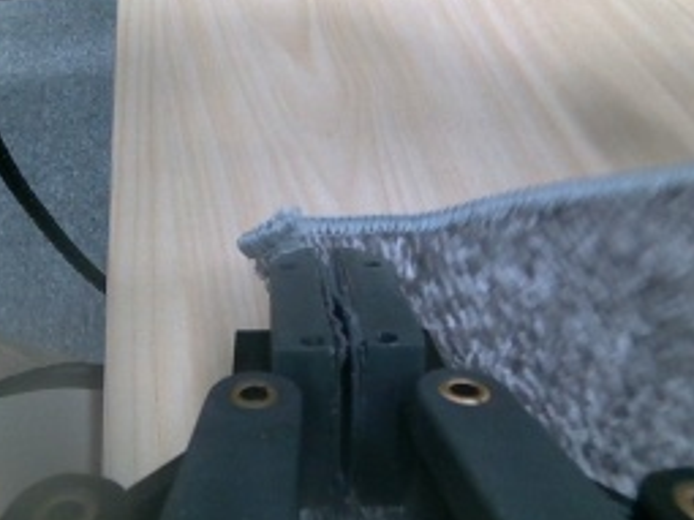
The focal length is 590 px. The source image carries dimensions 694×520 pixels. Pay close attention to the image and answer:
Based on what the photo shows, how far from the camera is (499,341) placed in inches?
5.81

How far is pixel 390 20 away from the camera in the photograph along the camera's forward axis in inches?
9.43

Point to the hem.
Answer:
[338,227]

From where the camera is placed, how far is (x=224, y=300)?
15.6cm

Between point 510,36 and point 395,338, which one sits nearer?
point 395,338

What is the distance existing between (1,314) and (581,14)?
945 mm

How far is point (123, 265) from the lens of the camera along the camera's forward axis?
162 millimetres

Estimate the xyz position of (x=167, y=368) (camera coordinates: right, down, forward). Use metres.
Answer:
(-0.045, 0.027, 0.144)

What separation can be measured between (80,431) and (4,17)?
1573 millimetres

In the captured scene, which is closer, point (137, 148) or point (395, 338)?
point (395, 338)

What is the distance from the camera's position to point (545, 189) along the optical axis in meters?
0.180

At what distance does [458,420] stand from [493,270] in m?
0.100

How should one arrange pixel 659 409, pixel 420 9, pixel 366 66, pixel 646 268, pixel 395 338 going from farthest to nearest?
pixel 420 9 → pixel 366 66 → pixel 646 268 → pixel 659 409 → pixel 395 338

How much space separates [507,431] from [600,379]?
0.085 meters

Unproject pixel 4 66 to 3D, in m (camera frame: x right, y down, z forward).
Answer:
(-0.793, -0.449, 1.282)

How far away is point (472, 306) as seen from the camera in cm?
15.5

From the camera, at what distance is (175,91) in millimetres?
209

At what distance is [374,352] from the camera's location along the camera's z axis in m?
0.081
